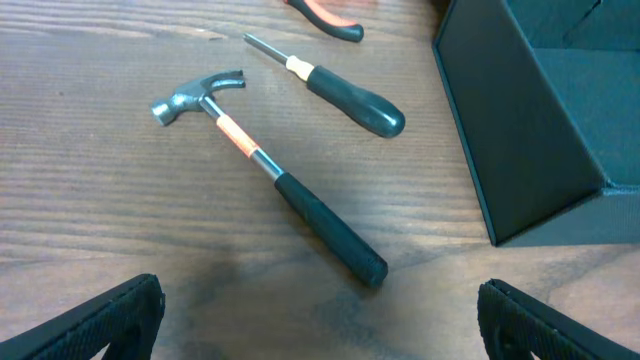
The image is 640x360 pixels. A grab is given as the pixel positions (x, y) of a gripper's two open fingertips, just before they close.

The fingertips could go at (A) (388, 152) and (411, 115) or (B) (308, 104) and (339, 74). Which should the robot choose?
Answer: B

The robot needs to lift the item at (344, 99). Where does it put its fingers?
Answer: [[314, 125], [369, 78]]

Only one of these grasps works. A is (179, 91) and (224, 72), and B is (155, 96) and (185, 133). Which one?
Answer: B

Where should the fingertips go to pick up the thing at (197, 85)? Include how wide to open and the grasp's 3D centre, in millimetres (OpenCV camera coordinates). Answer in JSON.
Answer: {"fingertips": [[217, 155], [266, 132]], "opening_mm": 35, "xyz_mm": [-52, -24, 212]}

